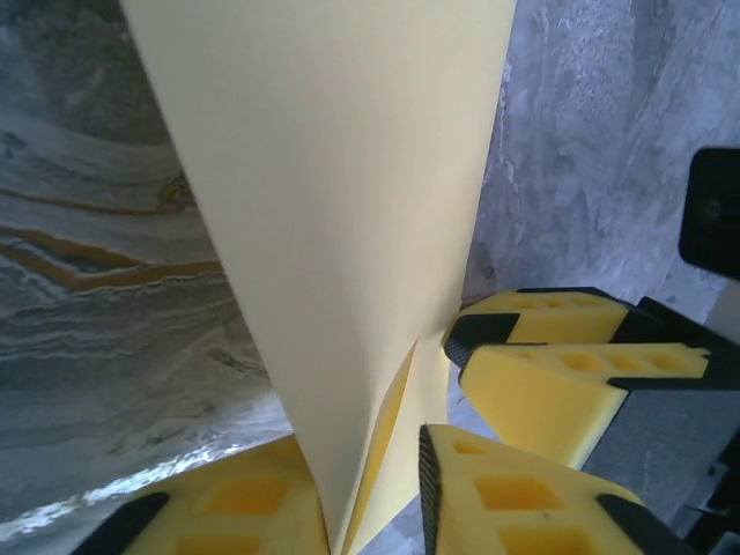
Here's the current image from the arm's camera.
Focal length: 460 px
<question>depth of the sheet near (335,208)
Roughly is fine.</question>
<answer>~8 centimetres</answer>
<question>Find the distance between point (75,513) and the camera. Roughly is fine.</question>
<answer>~8 centimetres</answer>
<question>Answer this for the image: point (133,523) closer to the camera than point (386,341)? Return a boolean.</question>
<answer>true</answer>
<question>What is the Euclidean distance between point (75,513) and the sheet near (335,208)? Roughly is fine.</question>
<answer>~7 centimetres</answer>
